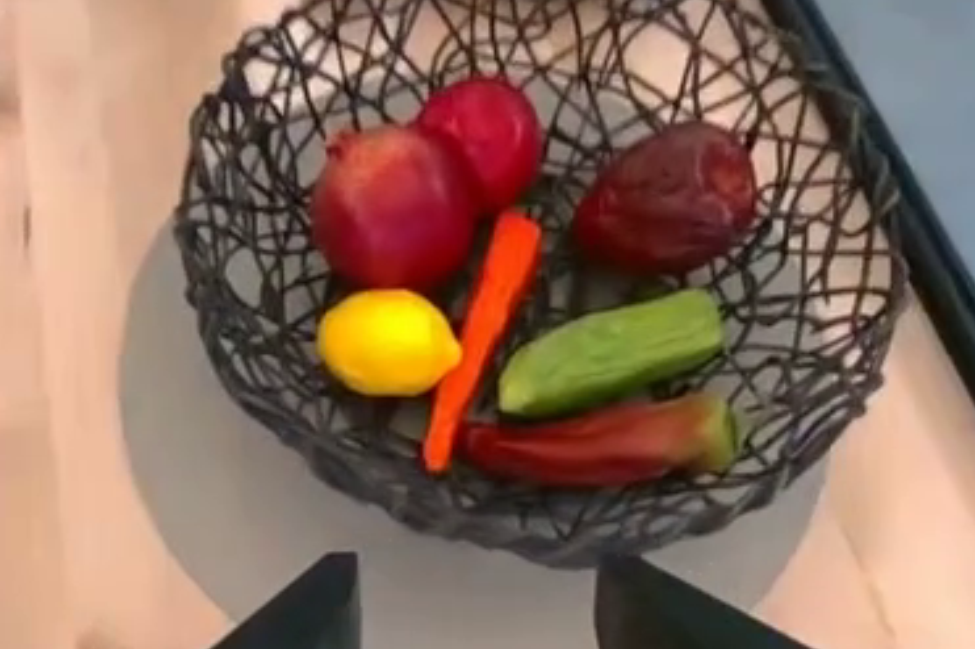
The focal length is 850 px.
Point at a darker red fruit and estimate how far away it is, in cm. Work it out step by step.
Position in the image: (671, 193)
Edges: (583, 250), (750, 161)
Size in pixels = sqrt((750 - 583)^2 + (250 - 161)^2) = 189 px
True size: about 8.9 cm
Depth = focal length * true size / size in pixels = 850 * 8.9 / 189 = 40.0 cm
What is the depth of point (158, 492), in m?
0.421
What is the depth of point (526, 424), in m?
0.420
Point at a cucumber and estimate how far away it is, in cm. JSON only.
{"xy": [608, 358], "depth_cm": 40.4}
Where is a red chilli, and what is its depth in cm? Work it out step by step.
Position in the image: (600, 445)
Edges: (473, 465), (725, 429)
Size in pixels = sqrt((725 - 473)^2 + (465 - 429)^2) = 255 px
True size: about 11.6 cm
Depth = focal length * true size / size in pixels = 850 * 11.6 / 255 = 38.7 cm
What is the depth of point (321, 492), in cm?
42.3
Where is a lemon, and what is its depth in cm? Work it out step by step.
Position in the image: (387, 340)
Edges: (316, 342), (458, 342)
Size in pixels = 458 - 316 = 142 px
True size: about 6.8 cm
Depth = focal length * true size / size in pixels = 850 * 6.8 / 142 = 40.7 cm
